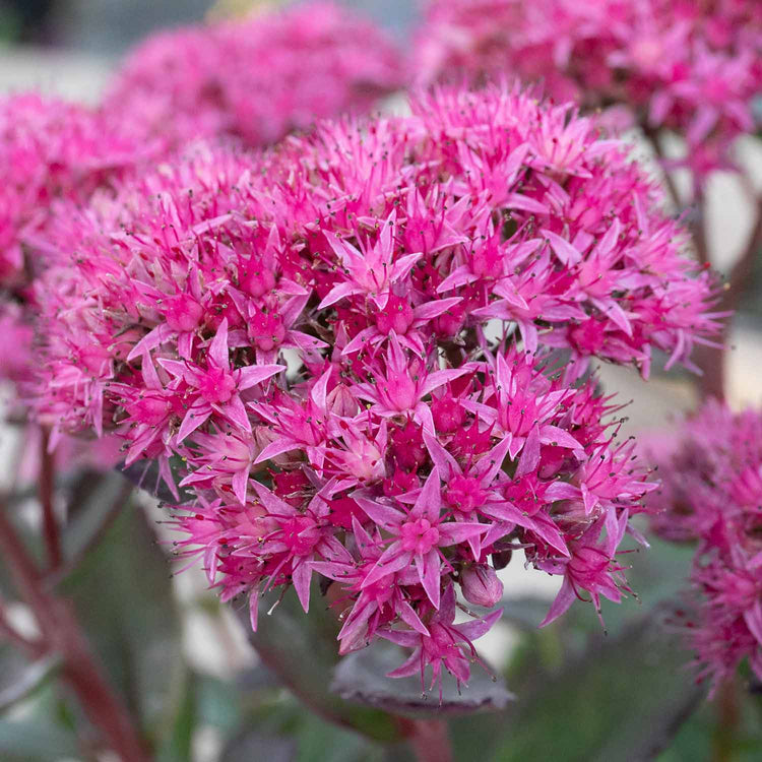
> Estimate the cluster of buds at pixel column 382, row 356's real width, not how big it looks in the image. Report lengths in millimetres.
I'd estimate 80 millimetres.
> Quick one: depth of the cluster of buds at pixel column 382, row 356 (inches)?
It's 6.8 inches away.
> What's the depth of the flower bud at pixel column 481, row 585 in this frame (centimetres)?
Somewhere near 16.6 centimetres.
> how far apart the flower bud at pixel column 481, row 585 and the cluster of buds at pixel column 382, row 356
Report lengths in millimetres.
About 30 millimetres.
